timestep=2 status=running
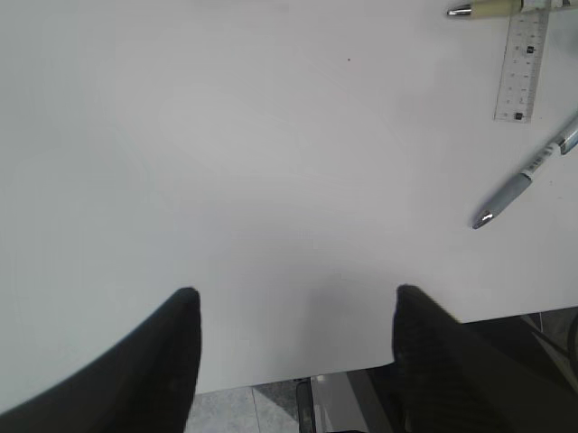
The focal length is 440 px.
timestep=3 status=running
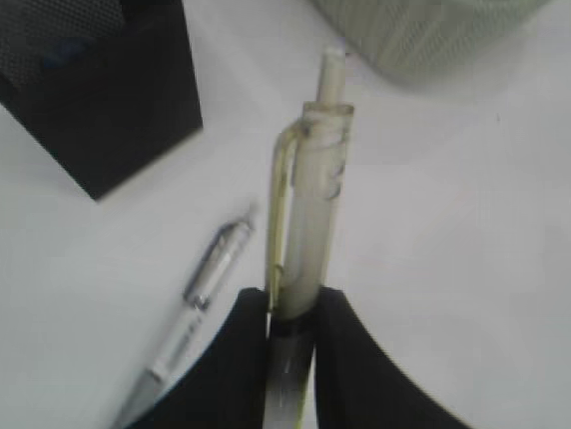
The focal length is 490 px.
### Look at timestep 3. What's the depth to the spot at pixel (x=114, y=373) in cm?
24.1 cm

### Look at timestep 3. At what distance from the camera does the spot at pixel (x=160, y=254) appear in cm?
25.9 cm

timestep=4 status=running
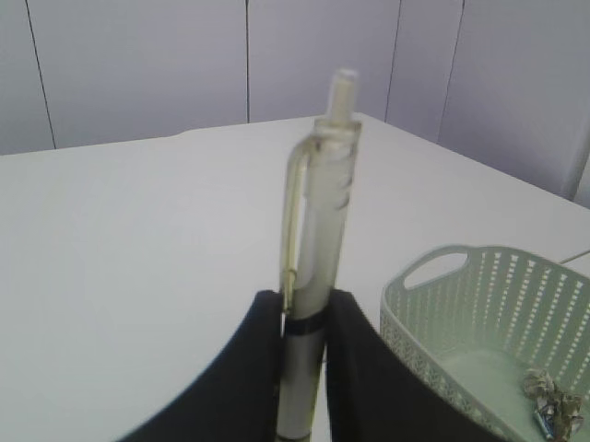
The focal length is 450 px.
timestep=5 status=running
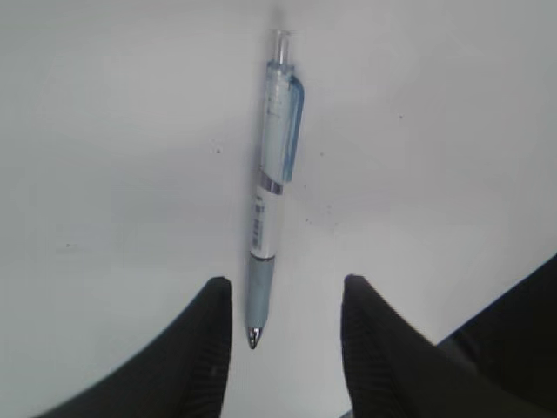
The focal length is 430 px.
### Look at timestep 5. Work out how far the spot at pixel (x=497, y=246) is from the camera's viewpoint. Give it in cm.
20.2 cm

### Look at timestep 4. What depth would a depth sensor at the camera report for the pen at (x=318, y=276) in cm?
10.9 cm

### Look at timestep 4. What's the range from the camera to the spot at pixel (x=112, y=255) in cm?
48.0 cm

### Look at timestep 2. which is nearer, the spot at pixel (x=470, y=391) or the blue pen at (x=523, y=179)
The spot at pixel (x=470, y=391)

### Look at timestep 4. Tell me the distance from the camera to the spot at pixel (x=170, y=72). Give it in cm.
90.7 cm

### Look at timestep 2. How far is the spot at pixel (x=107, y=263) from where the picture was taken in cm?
34.6 cm

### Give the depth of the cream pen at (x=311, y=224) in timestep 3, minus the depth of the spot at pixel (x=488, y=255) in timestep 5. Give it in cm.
-10.2 cm

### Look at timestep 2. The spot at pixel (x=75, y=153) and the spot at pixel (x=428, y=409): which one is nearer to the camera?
The spot at pixel (x=428, y=409)

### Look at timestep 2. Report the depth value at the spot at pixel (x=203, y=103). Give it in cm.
34.3 cm

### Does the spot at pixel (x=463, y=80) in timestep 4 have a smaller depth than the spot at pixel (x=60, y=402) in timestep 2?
No

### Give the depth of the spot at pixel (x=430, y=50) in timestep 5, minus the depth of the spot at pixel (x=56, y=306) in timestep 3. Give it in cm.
-8.0 cm

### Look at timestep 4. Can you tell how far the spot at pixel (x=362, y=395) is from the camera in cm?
7.3 cm

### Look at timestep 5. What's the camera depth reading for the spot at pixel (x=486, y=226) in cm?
19.7 cm

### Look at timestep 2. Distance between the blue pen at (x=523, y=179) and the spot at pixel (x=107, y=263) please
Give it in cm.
32.8 cm

